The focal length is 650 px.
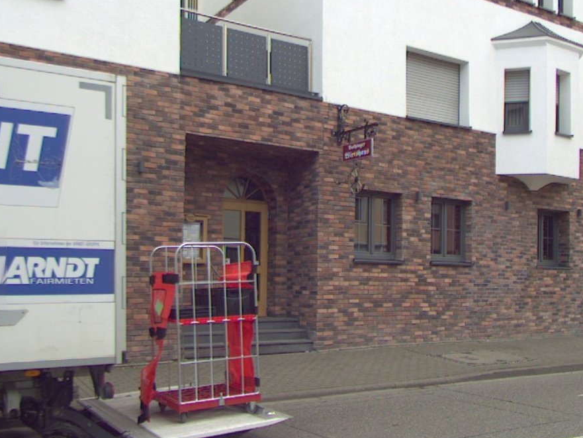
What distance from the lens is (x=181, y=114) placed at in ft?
33.6

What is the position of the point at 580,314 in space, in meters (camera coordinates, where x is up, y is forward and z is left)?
(-2.20, 15.69, -6.91)

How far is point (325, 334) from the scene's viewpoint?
38.0 ft

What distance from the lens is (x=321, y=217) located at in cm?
1169

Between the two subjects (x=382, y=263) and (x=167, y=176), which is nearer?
(x=167, y=176)

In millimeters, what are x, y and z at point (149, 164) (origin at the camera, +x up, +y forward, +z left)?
(796, 9921, 2153)

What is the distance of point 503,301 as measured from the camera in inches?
558

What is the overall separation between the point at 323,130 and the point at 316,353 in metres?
3.83

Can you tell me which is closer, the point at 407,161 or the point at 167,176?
the point at 167,176

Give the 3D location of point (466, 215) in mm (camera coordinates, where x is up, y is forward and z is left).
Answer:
(60, 13763, -3654)

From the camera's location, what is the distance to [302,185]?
11809 mm

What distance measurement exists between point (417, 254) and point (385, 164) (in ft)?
5.97

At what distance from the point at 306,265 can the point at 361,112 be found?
9.73ft

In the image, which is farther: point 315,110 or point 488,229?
point 488,229

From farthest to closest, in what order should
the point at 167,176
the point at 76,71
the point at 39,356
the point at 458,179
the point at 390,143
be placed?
the point at 458,179 > the point at 390,143 > the point at 167,176 > the point at 76,71 > the point at 39,356

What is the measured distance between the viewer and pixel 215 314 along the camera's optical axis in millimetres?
6019

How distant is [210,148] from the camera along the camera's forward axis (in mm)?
11641

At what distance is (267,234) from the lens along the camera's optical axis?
488 inches

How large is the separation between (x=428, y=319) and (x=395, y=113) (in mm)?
3949

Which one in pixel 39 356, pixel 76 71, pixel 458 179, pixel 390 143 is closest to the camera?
pixel 39 356

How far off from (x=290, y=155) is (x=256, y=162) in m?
0.65

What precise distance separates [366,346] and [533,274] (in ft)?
18.0

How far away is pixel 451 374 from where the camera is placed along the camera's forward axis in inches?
386
